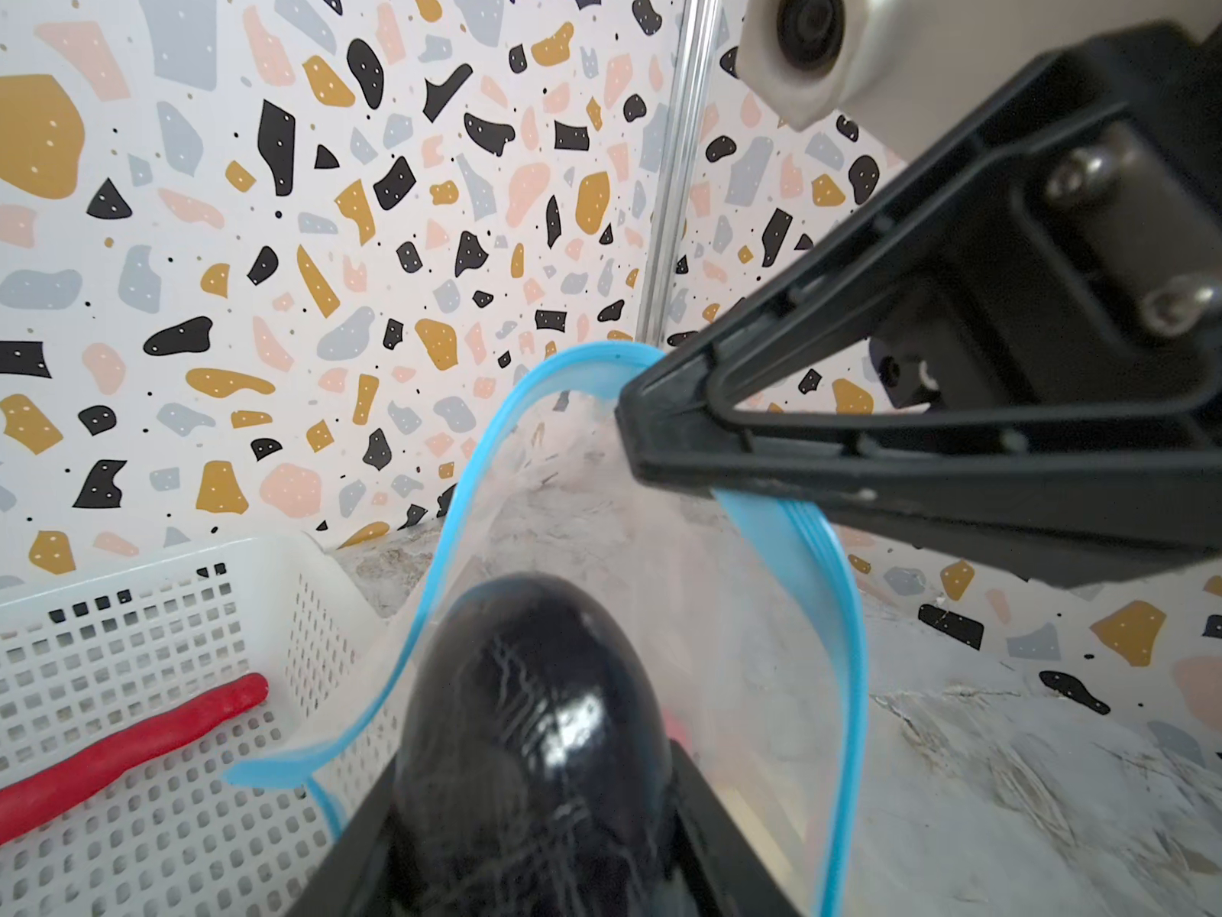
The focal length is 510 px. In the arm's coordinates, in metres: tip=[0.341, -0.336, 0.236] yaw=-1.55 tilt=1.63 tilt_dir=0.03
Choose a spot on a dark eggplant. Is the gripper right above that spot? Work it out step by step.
Dark eggplant: at (527, 715)
Where the gripper would land: (531, 780)
Gap right in the image ≈ -0.003 m
Gap up in the image ≈ -0.018 m (measured in the arm's xy plane; from this camera angle, the point appears above the landing spot)
Image right, in the arm's axes = (cos(yaw), sin(yaw)) = (cos(-1.55), sin(-1.55)) = (0.021, -1.000)
Image up, in the arm's axes = (-sin(yaw), cos(yaw)) = (1.000, 0.021)
Move = gap right × image right + gap up × image up = -0.003 × (0.021, -1.000) + (-0.018) × (1.000, 0.021) = (-0.018, 0.003) m
Goal = tip + move = (0.341, -0.336) + (-0.018, 0.003) = (0.323, -0.333) m
Length of the move = √((-0.018)² + 0.003²) = 0.018 m
Lined up (within 0.02 m)? 0.018 < 0.02, so yes
